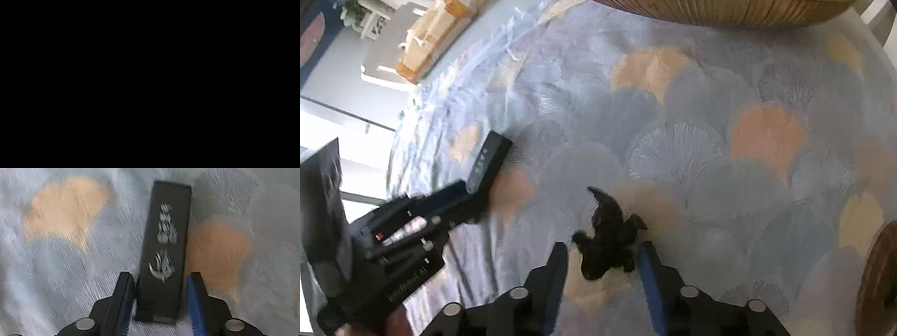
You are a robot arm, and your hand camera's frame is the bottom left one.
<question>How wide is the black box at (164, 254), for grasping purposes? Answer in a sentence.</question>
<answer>A grasp on the black box at (164, 254) requires a jaw opening of about 0.023 meters.</answer>
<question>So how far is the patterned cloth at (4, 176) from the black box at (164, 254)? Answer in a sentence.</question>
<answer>In the real scene, the patterned cloth at (4, 176) and the black box at (164, 254) are separated by 0.118 meters, point to point.</answer>
